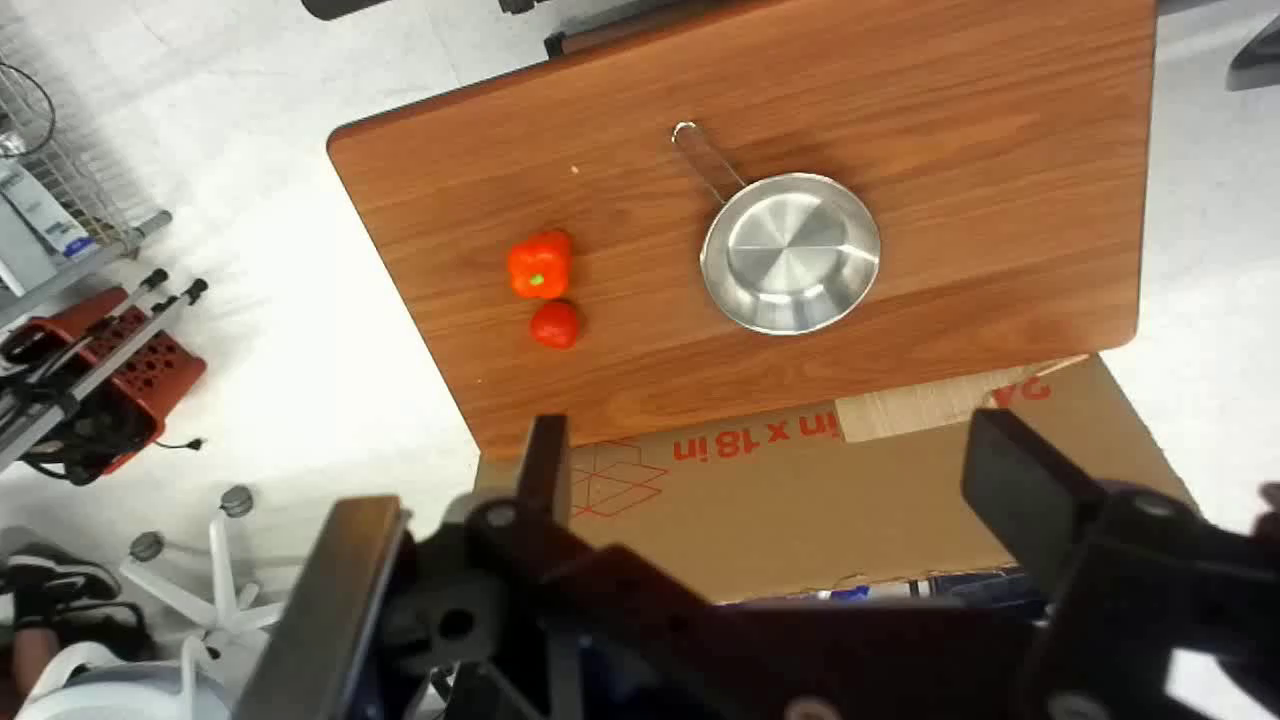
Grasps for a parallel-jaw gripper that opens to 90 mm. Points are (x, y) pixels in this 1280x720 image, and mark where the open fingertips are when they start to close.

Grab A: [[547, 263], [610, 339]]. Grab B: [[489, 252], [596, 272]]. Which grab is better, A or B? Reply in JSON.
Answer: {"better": "B", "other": "finger_hits_object"}

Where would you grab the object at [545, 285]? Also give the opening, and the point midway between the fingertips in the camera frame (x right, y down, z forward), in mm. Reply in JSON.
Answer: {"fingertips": [[500, 259], [584, 262]], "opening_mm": 66, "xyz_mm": [-75, -78, 574]}

